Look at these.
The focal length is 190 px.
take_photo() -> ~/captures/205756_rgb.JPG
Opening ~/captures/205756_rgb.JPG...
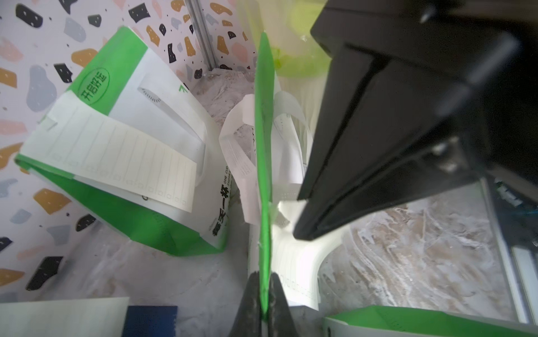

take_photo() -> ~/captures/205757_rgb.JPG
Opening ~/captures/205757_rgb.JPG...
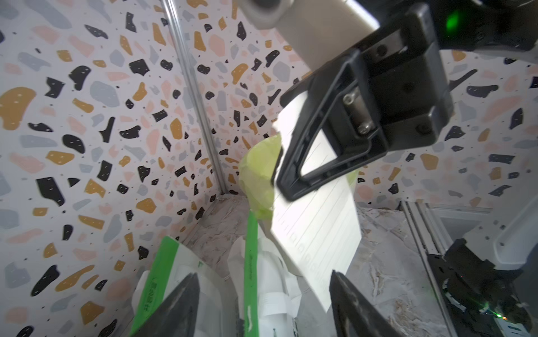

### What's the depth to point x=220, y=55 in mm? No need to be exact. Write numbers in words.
six hundred thirty-two millimetres

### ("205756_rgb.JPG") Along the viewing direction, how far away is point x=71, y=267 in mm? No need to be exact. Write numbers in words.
three hundred fifty-seven millimetres

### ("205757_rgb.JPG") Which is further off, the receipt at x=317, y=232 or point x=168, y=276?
point x=168, y=276

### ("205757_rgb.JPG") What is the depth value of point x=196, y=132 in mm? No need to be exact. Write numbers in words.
seven hundred thirty millimetres

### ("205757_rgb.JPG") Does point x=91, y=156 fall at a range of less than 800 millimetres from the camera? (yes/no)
yes

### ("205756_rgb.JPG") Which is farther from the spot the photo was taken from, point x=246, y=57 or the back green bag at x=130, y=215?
point x=246, y=57

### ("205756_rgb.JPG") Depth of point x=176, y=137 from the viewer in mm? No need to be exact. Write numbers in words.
two hundred fifty-five millimetres

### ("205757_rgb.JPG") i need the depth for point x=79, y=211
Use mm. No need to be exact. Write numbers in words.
four hundred two millimetres

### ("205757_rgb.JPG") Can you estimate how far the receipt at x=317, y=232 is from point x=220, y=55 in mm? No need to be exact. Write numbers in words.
six hundred seventy-nine millimetres

